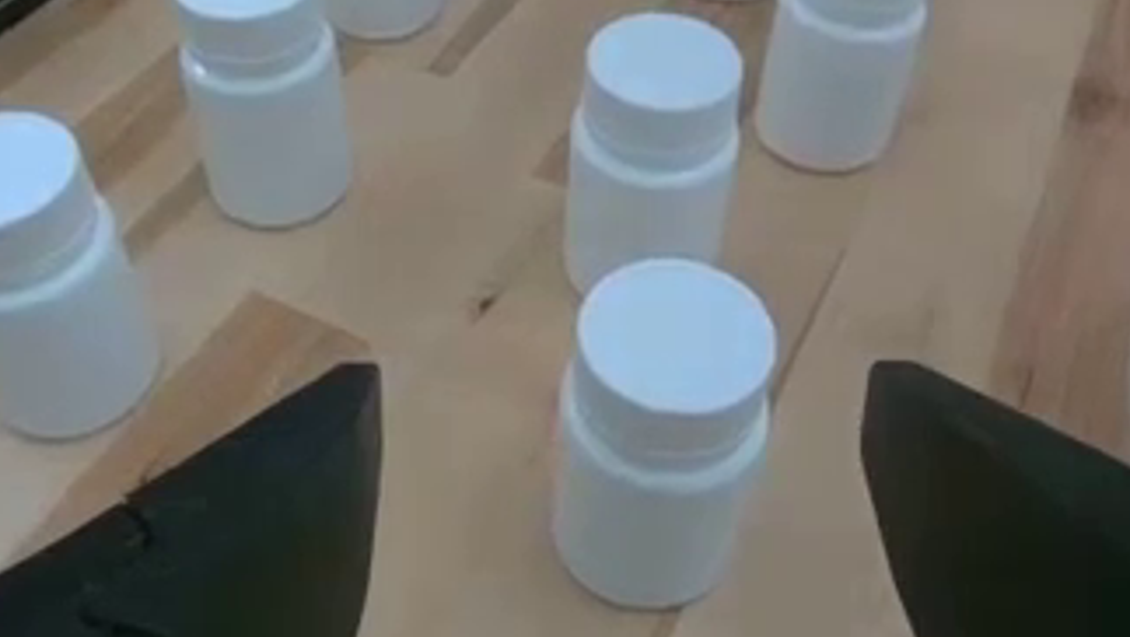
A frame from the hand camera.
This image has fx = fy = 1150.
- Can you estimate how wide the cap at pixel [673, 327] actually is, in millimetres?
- 34 millimetres
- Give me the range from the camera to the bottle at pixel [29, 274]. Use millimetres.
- 231 millimetres
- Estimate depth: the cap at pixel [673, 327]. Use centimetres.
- 20.4 centimetres
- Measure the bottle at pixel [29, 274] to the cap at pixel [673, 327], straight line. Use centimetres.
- 13.0 centimetres
